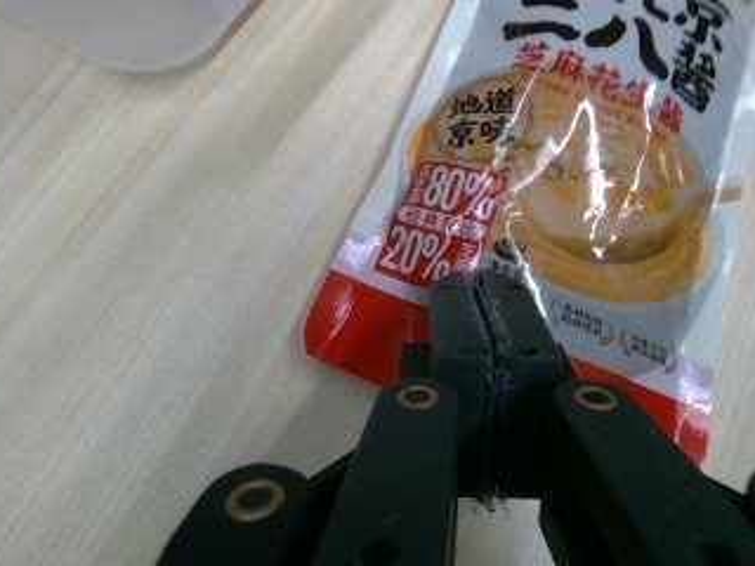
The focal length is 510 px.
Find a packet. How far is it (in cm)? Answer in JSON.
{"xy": [560, 182], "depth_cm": 12.0}
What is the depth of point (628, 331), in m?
0.12
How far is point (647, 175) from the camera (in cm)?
12.4
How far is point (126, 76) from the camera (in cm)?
13.4
